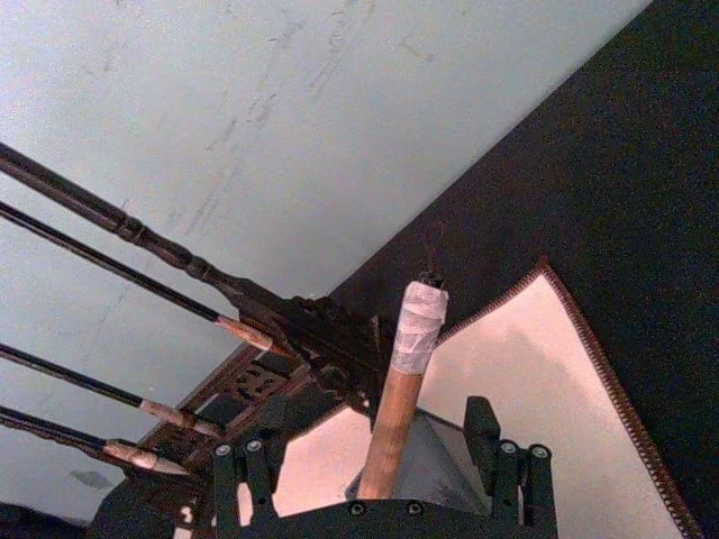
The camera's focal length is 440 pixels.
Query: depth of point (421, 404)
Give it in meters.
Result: 0.291 m from the camera.
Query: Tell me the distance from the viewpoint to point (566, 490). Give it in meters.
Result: 0.194 m, roughly.
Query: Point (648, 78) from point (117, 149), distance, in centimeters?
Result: I get 40.2 cm.
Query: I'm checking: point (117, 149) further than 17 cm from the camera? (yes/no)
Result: Yes.
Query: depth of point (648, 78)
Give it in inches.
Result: Close to 10.9 in.
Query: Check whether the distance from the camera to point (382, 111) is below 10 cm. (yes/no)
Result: No.
